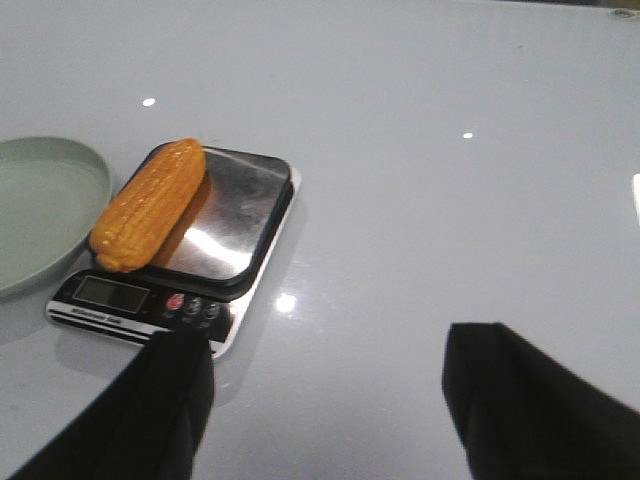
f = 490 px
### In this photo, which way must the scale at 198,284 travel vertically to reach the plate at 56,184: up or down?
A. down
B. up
B

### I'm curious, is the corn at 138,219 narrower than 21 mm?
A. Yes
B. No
B

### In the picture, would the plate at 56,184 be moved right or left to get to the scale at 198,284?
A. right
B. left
A

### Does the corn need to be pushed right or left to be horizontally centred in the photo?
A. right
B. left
A

